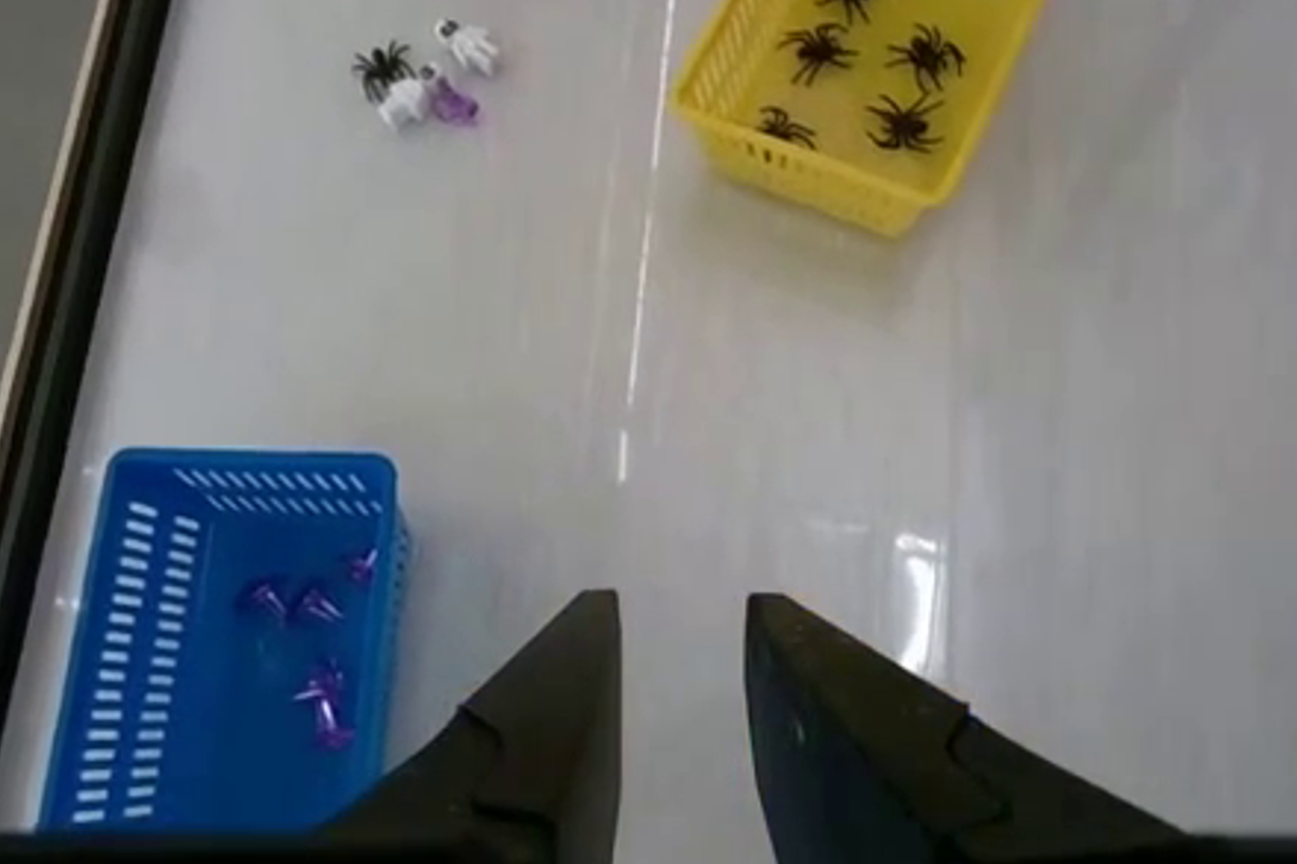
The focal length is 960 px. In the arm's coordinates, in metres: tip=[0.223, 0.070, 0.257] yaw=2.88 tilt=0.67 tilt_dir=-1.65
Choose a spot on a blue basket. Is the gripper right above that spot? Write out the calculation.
Blue basket: at (240, 676)
Spot straight below the gripper: (732, 725)
Gap right in the picture ~ -0.194 m
Gap up in the picture ~ 0.021 m
Picture right, in the arm's axes = (cos(yaw), sin(yaw)) = (cos(2.88), sin(2.88)) = (-0.966, 0.259)
Picture up, in the arm's axes = (-sin(yaw), cos(yaw)) = (-0.259, -0.966)
Move = gap right * picture right + gap up * picture up = -0.194 * (-0.966, 0.259) + 0.021 * (-0.259, -0.966) = (0.182, -0.071) m
Target = tip + move = (0.223, 0.070) + (0.182, -0.071) = (0.405, -0.001) m
Length of the move = sqrt(0.182**2 + (-0.071)**2) = 0.195 m
Lined up (within 0.02 m)? 0.195 >= 0.02, so no
